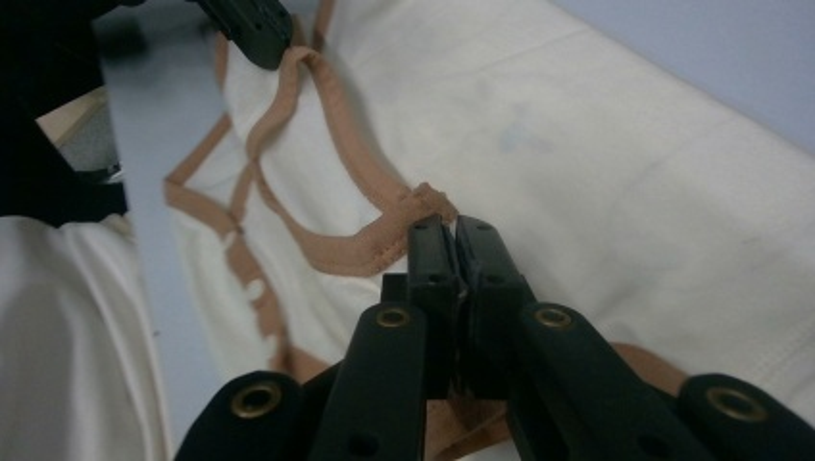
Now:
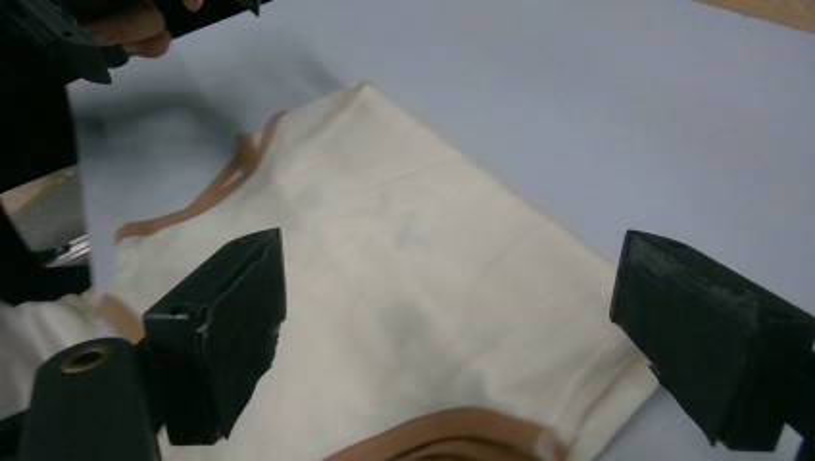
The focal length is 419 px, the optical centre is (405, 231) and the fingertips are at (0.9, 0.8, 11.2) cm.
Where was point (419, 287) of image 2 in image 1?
[539, 204]
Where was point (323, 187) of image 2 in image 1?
[401, 73]
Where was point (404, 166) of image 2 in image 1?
[507, 44]
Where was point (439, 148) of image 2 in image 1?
[555, 20]
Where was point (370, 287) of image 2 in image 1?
[471, 202]
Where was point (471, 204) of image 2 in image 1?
[608, 93]
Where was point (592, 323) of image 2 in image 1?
[812, 261]
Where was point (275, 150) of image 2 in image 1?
[335, 30]
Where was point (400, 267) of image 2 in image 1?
[511, 177]
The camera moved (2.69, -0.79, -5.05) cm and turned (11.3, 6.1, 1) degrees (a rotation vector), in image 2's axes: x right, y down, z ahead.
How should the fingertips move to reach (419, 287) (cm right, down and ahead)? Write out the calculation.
In image 1: (539, 204)
Lens distortion: small
Corrected for the turn = (539, 204) rotated by (-11.3, -6.1, -1) degrees = (492, 285)
Parallax in x = 492 − 419 = 73 px
Pixels from centre = 492 − 405 = 87 px
Depth = (focal length × move right − pixels from centre × move ahead) / parallax = (419 × 2.69 − 87 × (-5.05)) / 73 = (1127.11 − (-439.35)) / 73 = 1566.46 / 73 = 21.5 cm
Right of the camera = (x − centre x) × depth / focal length = (419 − 405) × 21.5 / 419 = 0.7 cm
Down from the camera = (y − centre y) × depth / focal length = (287 − 231) × 21.5 / 419 = 2.9 cm
From the fingertips = (right, down, depth) − fingertips = (0.7, 2.9, 21.5) − (0.9, 0.8, 11.2) = (-0.2, 2.1, 10.3) cm
Between the fingers? no
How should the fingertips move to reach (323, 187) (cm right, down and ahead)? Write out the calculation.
In image 1: (401, 73)
Lens distortion: small
Corrected for the turn = (401, 73) rotated by (-11.3, -6.1, -1) degrees = (355, 162)
Parallax in x = 355 − 323 = 32 px
Pixels from centre = 355 − 405 = -50 px
Depth = (focal length × move right − pixels from centre × move ahead) / parallax = (419 × 2.69 − (-50) × (-5.05)) / 32 = (1127.11 − 252.5) / 32 = 874.61 / 32 = 27.3 cm
Right of the camera = (x − centre x) × depth / focal length = (323 − 405) × 27.3 / 419 = -5.3 cm
Down from the camera = (y − centre y) × depth / focal length = (187 − 231) × 27.3 / 419 = -2.9 cm
From the fingertips = (right, down, depth) − fingertips = (-5.3, -2.9, 27.3) − (0.9, 0.8, 11.2) = (-6.2, -3.7, 16.1) cm
Between the fingers? no
